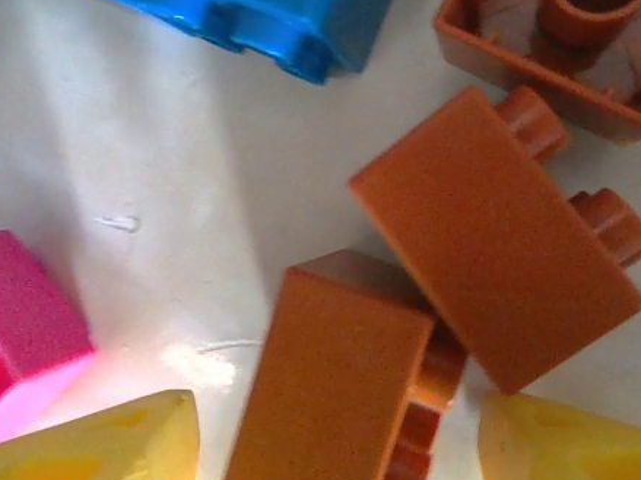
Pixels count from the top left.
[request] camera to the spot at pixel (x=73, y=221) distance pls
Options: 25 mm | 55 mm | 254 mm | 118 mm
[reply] 118 mm
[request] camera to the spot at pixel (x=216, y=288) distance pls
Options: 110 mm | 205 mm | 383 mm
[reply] 110 mm
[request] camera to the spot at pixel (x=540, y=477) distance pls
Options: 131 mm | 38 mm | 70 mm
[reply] 70 mm
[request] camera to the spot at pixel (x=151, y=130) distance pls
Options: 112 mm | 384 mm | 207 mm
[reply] 112 mm
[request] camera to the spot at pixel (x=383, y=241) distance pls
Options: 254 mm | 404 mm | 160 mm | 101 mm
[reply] 101 mm
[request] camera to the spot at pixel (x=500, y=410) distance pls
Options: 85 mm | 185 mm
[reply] 85 mm
